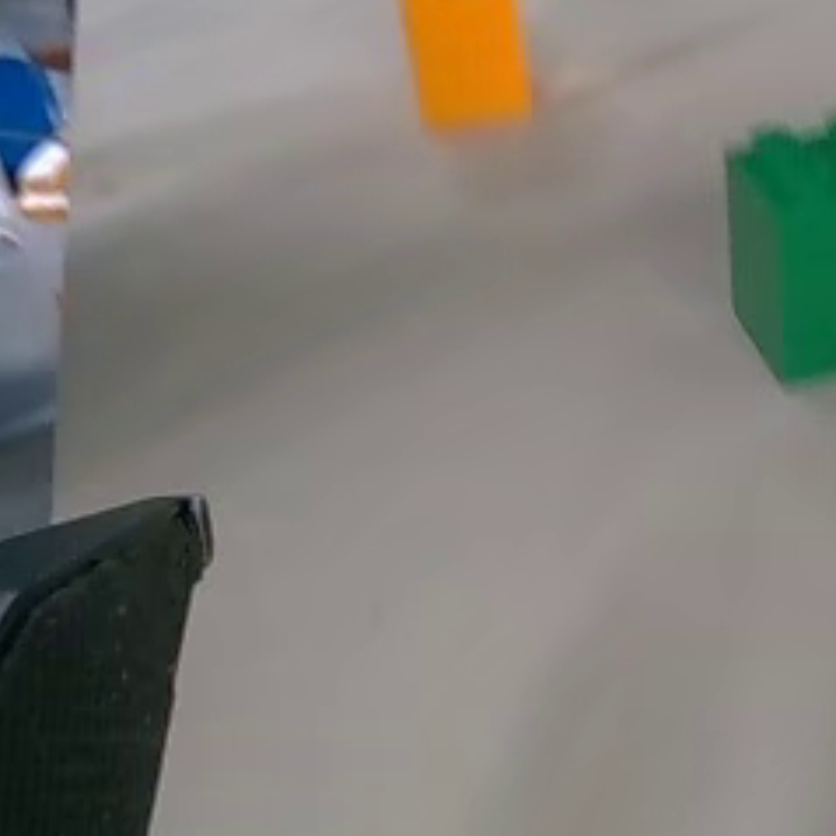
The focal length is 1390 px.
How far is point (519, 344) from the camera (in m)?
0.29
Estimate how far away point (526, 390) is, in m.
0.28
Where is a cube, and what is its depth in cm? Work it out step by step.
Position in the image: (834, 215)
Opposite edges: (830, 124), (830, 372)
Size in pixels = 372 - 124 = 248 px
True size ≈ 4.8 cm
Depth = focal length * true size / size in pixels = 1390 * 4.8 / 248 = 26.9 cm
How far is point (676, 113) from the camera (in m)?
0.38
